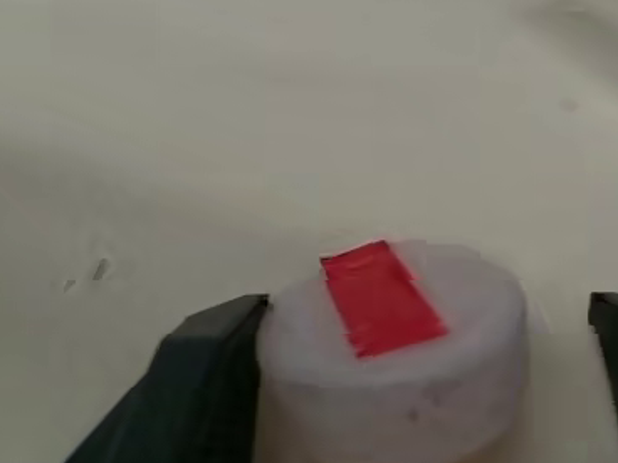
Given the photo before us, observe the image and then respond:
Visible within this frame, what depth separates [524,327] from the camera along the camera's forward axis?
0.302 ft

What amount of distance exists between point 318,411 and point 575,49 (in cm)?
11.7

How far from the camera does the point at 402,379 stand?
8.0 centimetres

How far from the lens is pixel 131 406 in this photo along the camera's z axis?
0.226 ft

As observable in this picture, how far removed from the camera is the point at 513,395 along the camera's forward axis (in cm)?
8.5

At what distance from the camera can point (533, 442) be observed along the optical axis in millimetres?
87

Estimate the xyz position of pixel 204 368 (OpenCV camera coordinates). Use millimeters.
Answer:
(-11, 15, 73)

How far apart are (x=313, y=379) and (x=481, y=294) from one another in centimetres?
2.7

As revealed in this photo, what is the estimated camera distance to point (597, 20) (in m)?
0.163

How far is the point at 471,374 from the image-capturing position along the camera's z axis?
3.17 inches

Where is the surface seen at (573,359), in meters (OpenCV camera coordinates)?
(0.038, 0.019, 0.092)

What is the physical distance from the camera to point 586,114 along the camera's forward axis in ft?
0.461

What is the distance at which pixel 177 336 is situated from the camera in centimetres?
8.1

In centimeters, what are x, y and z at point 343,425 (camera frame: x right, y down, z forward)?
(0.5, 2.5, 8.4)
